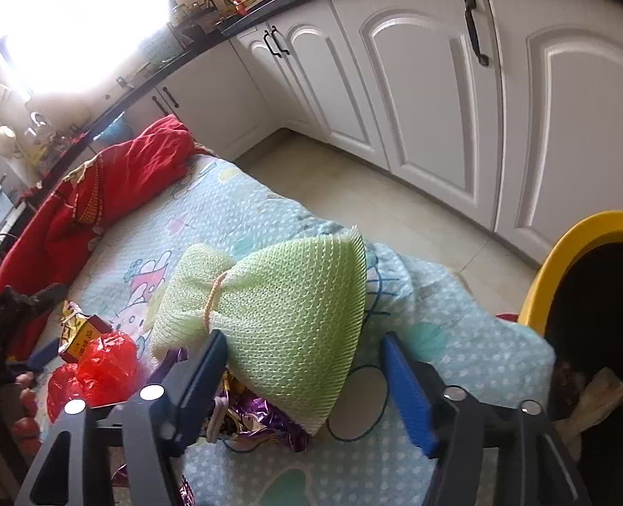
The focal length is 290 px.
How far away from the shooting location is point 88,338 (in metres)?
0.190

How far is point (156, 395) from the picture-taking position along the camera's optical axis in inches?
2.64

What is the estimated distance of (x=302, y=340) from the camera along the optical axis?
9.9 cm

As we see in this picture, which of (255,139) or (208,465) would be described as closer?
(208,465)

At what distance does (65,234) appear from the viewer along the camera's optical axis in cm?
31.5

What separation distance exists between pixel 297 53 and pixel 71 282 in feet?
2.976

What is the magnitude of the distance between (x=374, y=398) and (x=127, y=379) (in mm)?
146

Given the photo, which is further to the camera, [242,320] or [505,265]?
[505,265]

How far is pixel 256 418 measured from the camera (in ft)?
0.352

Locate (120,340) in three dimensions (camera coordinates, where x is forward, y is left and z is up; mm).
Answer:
(153, 128, -58)

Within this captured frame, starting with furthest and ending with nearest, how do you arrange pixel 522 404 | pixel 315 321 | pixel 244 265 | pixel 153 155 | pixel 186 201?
pixel 153 155 → pixel 186 201 → pixel 244 265 → pixel 315 321 → pixel 522 404

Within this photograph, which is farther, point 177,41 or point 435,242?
point 177,41

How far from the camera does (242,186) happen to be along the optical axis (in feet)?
0.798

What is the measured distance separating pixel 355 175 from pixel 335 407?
1.062 metres

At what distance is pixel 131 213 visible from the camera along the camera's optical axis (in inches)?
13.74

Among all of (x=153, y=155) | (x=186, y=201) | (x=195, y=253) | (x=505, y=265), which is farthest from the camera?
(x=505, y=265)

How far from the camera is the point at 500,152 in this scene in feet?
1.451

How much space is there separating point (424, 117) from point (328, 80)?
36.9cm

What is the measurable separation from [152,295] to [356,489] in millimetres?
209

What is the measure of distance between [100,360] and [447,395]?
186 millimetres

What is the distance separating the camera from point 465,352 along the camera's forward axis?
103 mm

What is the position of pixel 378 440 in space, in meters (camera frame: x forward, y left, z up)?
(0.096, -0.028, -0.076)

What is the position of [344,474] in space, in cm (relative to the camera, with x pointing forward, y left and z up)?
(9.2, -1.5, -9.2)
